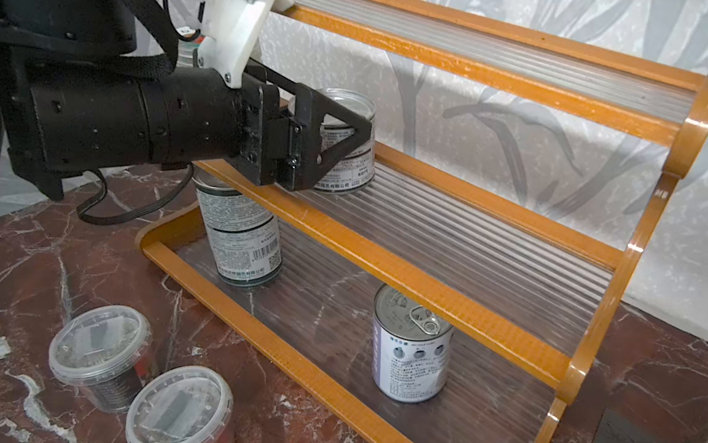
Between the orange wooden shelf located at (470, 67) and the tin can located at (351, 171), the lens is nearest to the orange wooden shelf.
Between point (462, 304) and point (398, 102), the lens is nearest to point (462, 304).
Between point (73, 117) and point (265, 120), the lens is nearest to point (73, 117).
